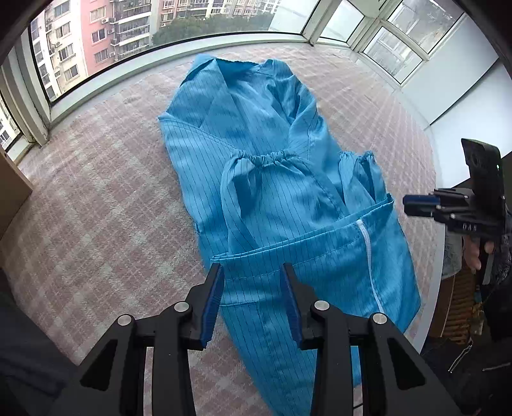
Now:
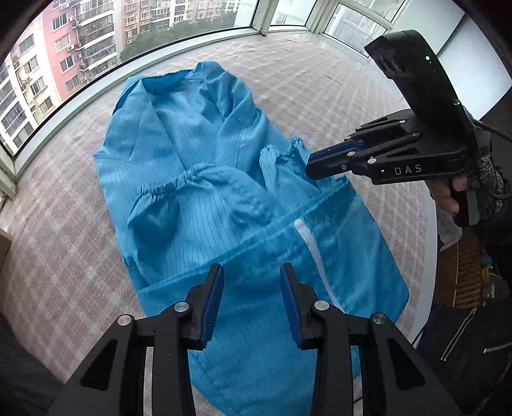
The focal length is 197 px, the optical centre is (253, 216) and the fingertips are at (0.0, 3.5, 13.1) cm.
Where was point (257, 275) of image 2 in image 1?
[335, 256]
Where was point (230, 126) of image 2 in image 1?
[301, 126]
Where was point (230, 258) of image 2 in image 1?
[318, 236]
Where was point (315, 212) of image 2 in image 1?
[368, 217]
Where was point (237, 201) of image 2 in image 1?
[319, 191]
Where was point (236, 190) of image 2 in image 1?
[318, 182]
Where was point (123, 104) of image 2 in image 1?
[194, 78]
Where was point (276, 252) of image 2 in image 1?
[347, 239]
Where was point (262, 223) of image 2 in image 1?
[334, 215]
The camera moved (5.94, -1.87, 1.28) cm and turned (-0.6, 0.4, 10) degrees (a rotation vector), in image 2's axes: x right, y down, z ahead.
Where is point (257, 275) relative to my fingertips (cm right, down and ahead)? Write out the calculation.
Same point in image 1: (335, 256)
Lens distortion: too large to triangulate
Depth by eye: about 13.0 cm
Right of the camera = (x - centre x) * depth / focal length = (257 - 253) * 13.0 / 197 = 0.3 cm
Down from the camera = (y - centre y) * depth / focal length = (275 - 216) * 13.0 / 197 = 3.9 cm
Offset = (right, down, depth) - fingertips = (0.3, 3.9, 13.0) - (0.0, 3.5, 13.1) = (0.3, 0.4, -0.1) cm
Is that point where the fingertips would close? yes
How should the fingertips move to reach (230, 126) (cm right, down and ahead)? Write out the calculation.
Same point in image 1: (301, 126)
Lens distortion: too large to triangulate
Depth by eye: about 20.8 cm
Right of the camera: about -2.6 cm
Down from the camera: about -10.3 cm
Offset = (right, down, depth) - fingertips = (-2.6, -10.3, 20.8) - (0.0, 3.5, 13.1) = (-2.6, -13.8, 7.7) cm
Is that point where the fingertips would close? no
